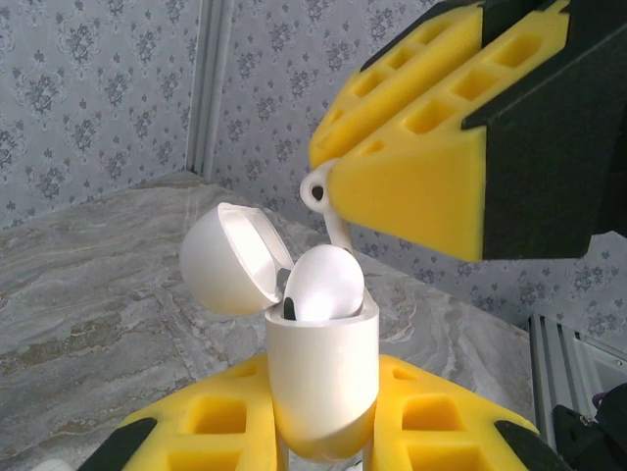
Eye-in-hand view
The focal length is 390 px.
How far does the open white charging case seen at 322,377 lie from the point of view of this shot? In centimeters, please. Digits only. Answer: 6.3
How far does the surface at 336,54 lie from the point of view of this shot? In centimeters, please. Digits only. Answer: 65.7
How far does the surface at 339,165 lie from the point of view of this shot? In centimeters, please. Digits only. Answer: 9.6
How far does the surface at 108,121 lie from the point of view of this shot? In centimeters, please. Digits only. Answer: 61.1
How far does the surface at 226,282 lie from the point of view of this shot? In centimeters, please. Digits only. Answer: 6.4
